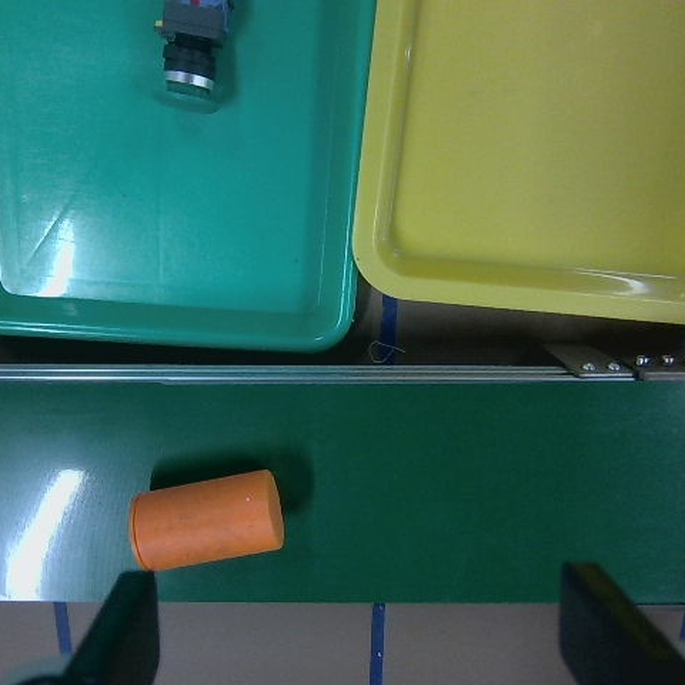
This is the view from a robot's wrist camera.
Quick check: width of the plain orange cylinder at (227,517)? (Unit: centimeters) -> Around 4.4 centimeters.
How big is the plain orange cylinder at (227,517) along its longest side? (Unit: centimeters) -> Around 8.5 centimeters.
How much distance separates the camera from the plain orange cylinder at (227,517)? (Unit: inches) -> Around 14.5 inches.
